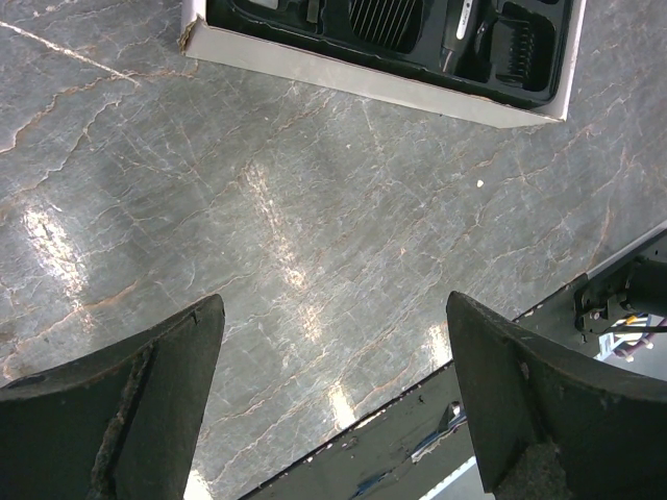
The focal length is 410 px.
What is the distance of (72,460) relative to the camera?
6.5 cm

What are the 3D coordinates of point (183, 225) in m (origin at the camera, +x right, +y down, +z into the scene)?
(-0.097, -0.016, 0.254)

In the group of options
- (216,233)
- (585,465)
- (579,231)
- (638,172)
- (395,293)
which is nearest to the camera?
(585,465)

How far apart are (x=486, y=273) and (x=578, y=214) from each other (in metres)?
0.144

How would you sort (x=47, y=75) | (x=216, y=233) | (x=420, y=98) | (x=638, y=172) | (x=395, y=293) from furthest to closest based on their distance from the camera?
(x=638, y=172) > (x=395, y=293) > (x=420, y=98) > (x=216, y=233) > (x=47, y=75)

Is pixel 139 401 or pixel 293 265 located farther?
pixel 293 265

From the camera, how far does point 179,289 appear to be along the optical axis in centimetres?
25.9

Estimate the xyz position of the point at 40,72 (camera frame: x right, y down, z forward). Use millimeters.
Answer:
(-154, -92, 208)

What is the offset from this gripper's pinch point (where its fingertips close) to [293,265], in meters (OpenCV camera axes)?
(-0.031, -0.009, 0.143)

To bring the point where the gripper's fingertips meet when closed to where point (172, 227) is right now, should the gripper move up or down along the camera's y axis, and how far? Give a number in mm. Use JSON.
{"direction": "up", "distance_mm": 33}

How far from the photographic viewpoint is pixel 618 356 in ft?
1.702

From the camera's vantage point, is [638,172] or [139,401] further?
[638,172]

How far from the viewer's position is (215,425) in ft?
0.939

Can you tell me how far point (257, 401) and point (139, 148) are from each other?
190mm

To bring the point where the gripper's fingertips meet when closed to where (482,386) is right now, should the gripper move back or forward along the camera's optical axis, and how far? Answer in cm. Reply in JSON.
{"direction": "back", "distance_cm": 3.8}

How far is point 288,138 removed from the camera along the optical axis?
10.83 inches

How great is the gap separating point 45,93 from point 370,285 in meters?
0.240

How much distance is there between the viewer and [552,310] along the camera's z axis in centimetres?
44.2

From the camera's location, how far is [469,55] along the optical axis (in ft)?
0.930

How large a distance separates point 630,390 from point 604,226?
1.576 ft

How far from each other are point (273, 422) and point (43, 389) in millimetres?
262

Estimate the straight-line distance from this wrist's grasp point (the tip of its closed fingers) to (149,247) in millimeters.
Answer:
151

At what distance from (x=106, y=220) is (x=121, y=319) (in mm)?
60

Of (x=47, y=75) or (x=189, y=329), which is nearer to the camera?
(x=189, y=329)

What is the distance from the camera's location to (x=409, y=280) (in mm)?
344

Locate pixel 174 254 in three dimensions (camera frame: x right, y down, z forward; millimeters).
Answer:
(-103, 2, 254)

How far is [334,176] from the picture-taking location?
0.969ft
